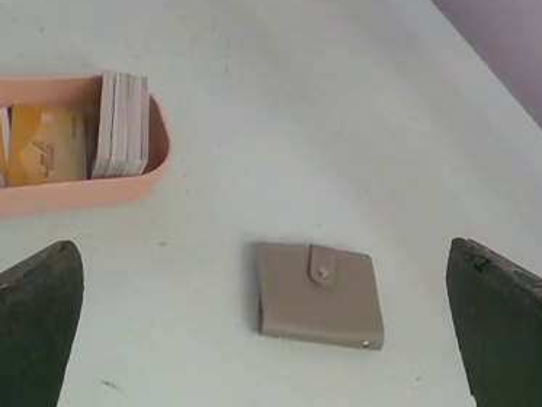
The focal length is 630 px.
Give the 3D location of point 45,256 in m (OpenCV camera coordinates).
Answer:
(-0.047, 0.011, 0.131)

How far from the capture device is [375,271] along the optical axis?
22.05 inches

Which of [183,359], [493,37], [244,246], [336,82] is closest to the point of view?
[183,359]

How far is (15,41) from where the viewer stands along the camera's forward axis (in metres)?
0.54

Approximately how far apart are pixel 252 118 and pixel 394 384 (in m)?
0.27

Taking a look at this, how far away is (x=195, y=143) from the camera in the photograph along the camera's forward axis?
557 millimetres

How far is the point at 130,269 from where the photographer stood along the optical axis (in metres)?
0.47

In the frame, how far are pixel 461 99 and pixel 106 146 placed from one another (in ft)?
1.51

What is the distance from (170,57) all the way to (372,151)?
22.3cm

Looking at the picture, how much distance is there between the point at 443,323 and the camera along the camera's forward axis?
558 mm

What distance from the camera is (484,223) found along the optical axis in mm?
645

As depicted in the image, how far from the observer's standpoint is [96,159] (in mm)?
448

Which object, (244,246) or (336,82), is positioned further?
(336,82)

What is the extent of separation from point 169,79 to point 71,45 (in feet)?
0.30

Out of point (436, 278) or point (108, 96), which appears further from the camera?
point (436, 278)

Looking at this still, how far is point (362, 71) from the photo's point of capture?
70.0cm

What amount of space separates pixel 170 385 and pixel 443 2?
0.70 m

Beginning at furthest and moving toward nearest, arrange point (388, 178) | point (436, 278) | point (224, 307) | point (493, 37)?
1. point (493, 37)
2. point (388, 178)
3. point (436, 278)
4. point (224, 307)

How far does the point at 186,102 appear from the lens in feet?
1.90

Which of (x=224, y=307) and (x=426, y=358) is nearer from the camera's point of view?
(x=224, y=307)

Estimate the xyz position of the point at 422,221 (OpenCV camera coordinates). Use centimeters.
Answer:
(14.8, 1.7, 61.3)

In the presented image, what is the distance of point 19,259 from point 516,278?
1.309 feet

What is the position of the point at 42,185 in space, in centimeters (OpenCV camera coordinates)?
(-16.1, -1.3, 43.9)
